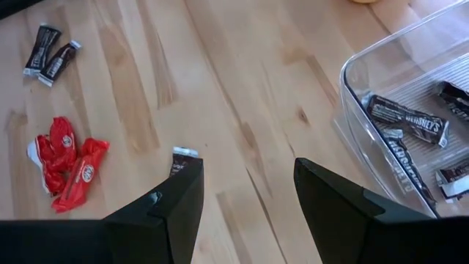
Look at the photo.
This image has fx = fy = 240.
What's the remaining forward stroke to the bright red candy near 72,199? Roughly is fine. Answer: 13 cm.
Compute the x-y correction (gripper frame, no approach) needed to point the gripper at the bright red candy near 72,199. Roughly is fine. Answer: 20 cm to the left; 11 cm down.
